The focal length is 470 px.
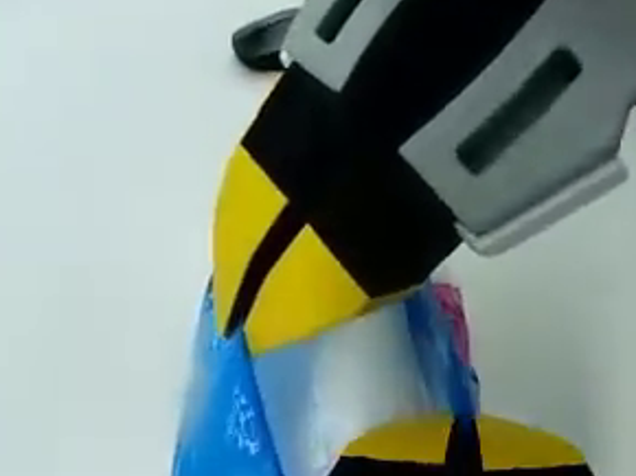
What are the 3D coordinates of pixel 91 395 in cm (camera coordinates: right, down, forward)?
(-12.2, 7.9, 20.7)

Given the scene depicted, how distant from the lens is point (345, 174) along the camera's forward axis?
8.7cm

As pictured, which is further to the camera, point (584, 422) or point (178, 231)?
point (178, 231)

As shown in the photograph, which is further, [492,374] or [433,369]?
[492,374]

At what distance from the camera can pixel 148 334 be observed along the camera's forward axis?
22.9 centimetres

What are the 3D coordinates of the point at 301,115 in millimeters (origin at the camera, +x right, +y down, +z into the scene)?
(-4, -25, 93)

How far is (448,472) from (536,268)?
21.7cm

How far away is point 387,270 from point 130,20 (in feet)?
1.404

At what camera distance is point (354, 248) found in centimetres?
8.6

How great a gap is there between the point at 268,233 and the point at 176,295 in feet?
0.534

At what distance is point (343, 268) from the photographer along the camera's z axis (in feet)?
0.283

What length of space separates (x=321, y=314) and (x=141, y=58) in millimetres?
351

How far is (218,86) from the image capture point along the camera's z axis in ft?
1.121

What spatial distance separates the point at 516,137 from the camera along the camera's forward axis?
0.071 m

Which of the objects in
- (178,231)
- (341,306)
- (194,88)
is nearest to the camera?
(341,306)

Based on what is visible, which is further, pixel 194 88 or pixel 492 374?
pixel 194 88

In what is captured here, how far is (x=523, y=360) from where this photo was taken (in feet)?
0.751

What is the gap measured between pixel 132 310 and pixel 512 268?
0.730ft

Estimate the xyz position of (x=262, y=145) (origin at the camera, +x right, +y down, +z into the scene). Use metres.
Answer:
(-0.013, -0.019, 0.099)

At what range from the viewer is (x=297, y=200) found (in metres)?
0.093

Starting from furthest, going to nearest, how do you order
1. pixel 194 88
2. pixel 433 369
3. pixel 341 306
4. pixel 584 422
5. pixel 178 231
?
1. pixel 194 88
2. pixel 178 231
3. pixel 584 422
4. pixel 433 369
5. pixel 341 306

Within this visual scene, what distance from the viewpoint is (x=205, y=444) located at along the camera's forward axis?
0.120 metres

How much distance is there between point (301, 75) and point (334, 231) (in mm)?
33
